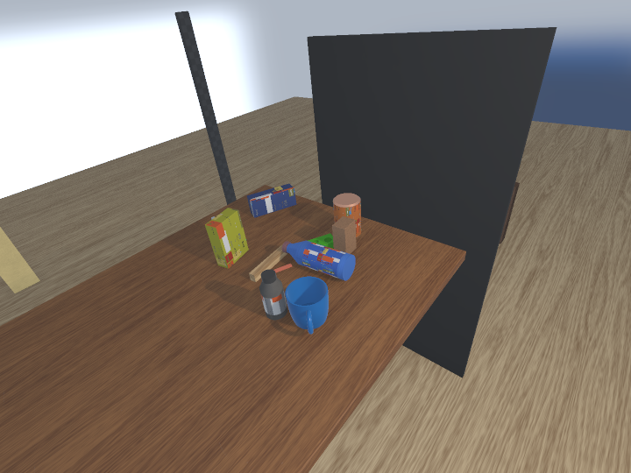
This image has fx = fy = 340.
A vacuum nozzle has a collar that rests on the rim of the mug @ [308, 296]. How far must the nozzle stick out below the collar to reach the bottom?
0.069 meters
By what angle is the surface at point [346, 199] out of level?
0°
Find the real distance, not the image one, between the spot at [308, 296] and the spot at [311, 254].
0.111 meters
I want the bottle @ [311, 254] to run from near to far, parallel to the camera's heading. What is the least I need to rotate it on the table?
53°
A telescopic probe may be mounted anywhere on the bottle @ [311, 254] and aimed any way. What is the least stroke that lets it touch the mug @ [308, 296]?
0.071 meters
